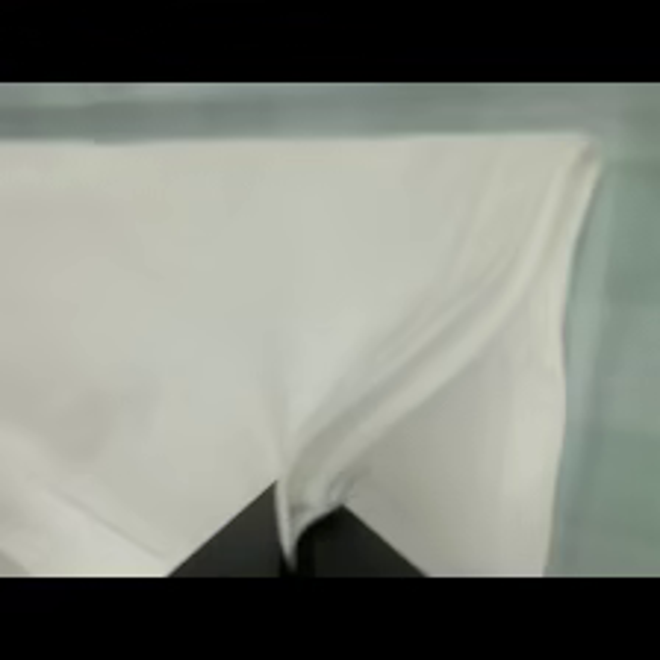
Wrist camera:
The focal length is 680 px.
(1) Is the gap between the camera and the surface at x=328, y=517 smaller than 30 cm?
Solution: yes
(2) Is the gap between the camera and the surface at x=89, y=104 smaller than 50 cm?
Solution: yes
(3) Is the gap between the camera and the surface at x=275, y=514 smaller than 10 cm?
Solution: no
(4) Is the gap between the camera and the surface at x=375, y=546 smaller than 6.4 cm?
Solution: no
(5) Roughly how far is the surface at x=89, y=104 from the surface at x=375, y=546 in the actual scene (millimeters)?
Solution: 238 mm
